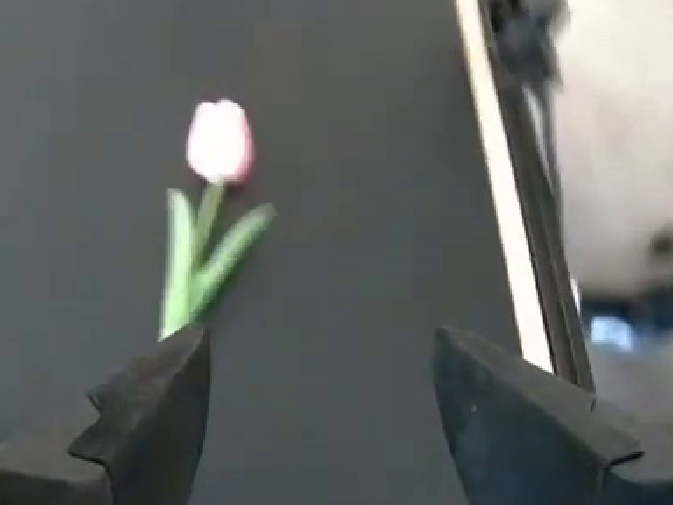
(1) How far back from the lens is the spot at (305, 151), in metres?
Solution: ~0.362m.
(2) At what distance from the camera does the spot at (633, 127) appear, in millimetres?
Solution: ~1684mm.
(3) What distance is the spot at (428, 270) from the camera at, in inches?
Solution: ~13.9in.
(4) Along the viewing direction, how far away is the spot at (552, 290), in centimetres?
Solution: ~36.4cm.
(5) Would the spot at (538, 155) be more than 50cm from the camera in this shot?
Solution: No.
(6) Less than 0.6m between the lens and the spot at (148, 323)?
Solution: Yes.
